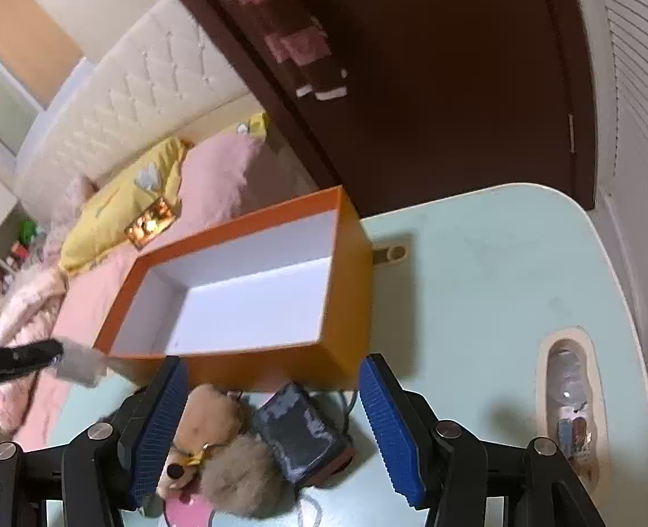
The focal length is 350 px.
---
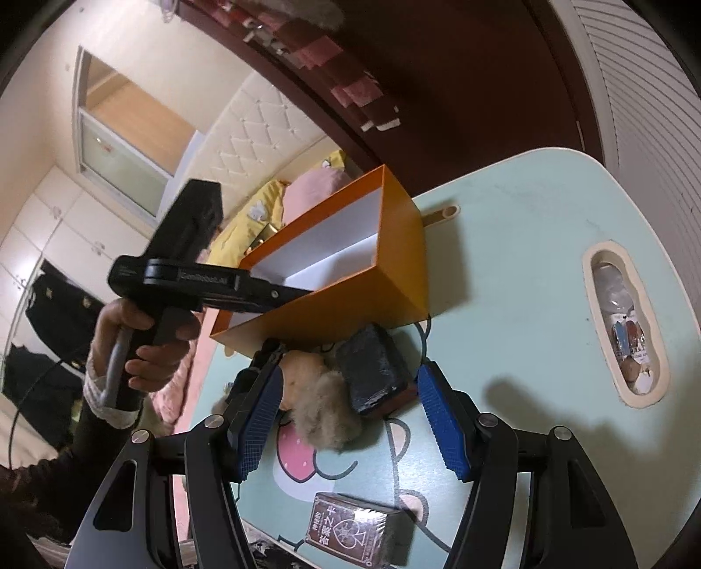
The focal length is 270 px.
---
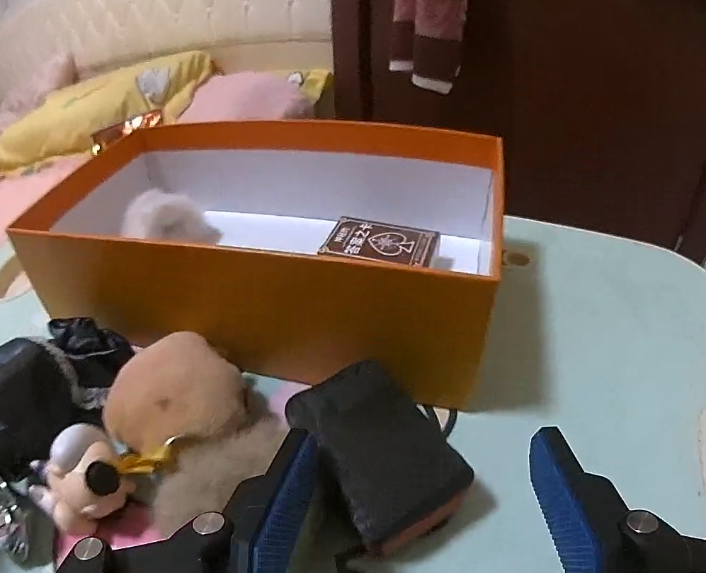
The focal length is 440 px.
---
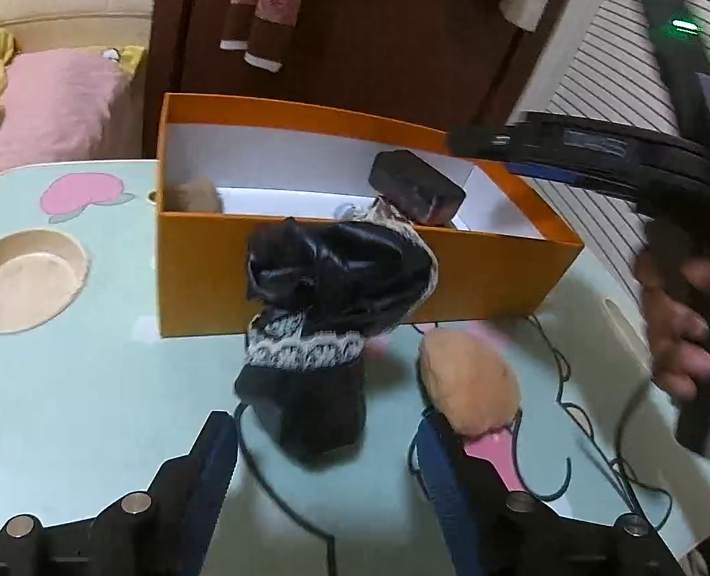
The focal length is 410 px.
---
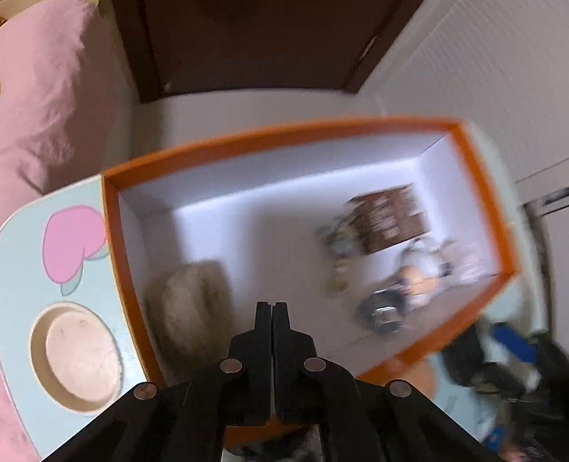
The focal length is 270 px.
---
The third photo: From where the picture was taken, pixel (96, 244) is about 6 in away.
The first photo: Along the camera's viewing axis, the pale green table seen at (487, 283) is 9 in out.
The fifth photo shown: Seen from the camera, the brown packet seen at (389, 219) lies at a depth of 8 in.
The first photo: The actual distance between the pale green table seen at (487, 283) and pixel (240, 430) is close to 8 in.
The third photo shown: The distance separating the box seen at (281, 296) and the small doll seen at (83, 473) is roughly 4 in.
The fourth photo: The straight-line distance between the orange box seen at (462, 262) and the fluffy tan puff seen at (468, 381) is 2 in.
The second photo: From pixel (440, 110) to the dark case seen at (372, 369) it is 30 in.
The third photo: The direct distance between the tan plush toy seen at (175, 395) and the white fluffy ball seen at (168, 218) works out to 5 in.
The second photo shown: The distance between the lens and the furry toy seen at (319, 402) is 7 in.
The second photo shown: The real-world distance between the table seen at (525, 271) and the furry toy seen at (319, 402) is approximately 7 in.
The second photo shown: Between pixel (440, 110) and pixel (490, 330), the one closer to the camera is pixel (490, 330).
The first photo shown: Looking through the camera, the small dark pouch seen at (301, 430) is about 7 in away.
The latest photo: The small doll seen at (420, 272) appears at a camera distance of 8 in.
